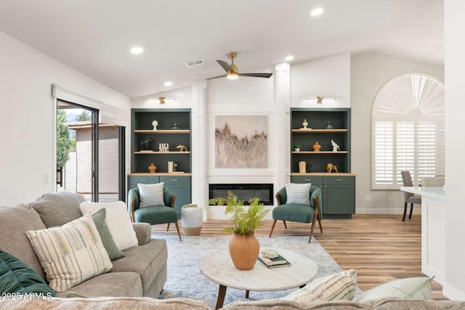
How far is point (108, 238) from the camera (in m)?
2.375
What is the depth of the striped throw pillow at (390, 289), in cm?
102.1
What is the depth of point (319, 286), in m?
1.049
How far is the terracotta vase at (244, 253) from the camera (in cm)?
237.9
